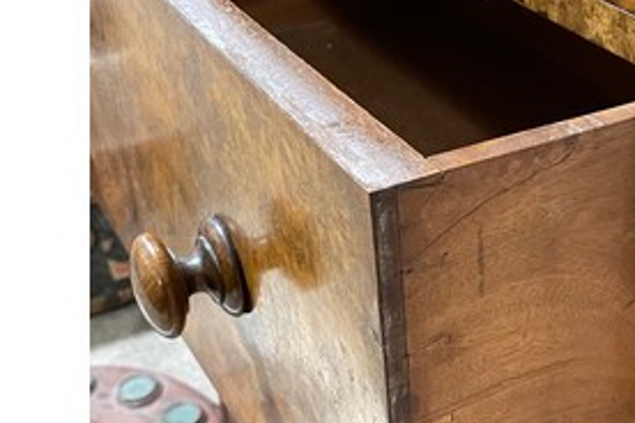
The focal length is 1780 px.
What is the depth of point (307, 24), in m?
1.256
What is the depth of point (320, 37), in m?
1.247
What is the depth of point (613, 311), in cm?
72.5
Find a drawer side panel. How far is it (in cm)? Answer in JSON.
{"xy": [537, 364], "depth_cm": 71.1}
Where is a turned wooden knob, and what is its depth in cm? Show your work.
Pixel: (187, 277)
Opposite edges: (134, 290), (240, 263)
Apparent span = √((240 − 134)² + (290 − 263)²) = 109 px
Real span ≈ 4.8 cm
Distance = focal length × real span / apparent span = 1780 × 4.8 / 109 = 78.4 cm
